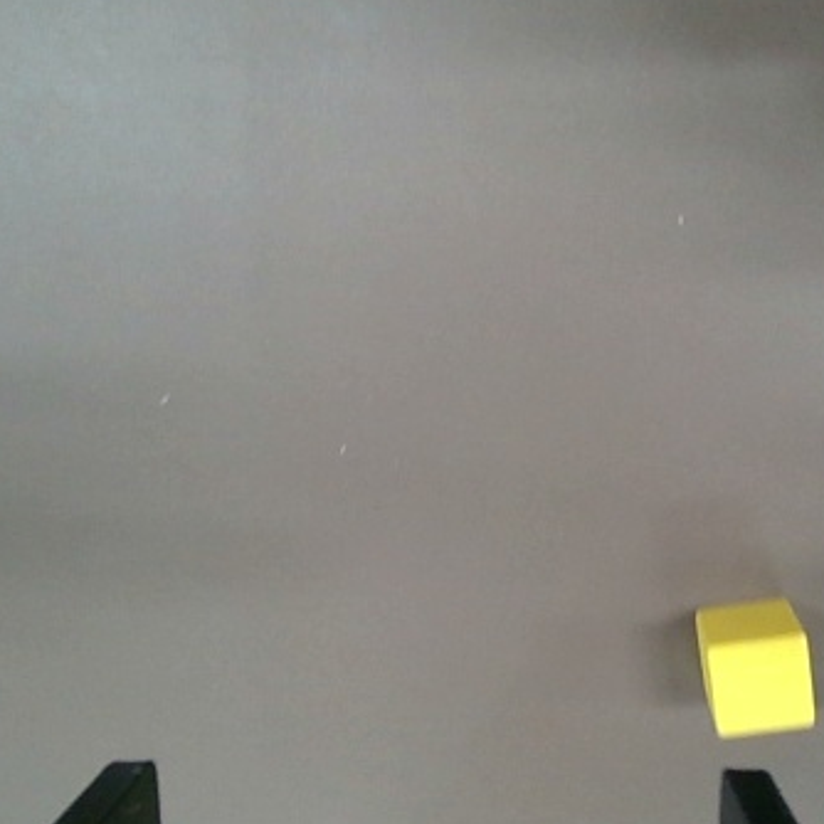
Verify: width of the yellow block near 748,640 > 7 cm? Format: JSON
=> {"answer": false}
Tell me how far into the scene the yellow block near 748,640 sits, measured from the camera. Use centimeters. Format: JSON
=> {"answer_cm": 46.6}
